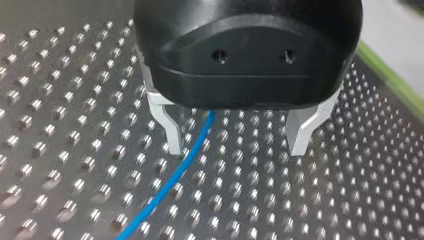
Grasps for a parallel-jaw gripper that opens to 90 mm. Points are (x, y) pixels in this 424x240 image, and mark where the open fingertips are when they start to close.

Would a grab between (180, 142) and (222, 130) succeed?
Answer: No

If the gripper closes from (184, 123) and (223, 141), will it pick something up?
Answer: Yes

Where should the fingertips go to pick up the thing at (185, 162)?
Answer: [[174, 122], [226, 157]]

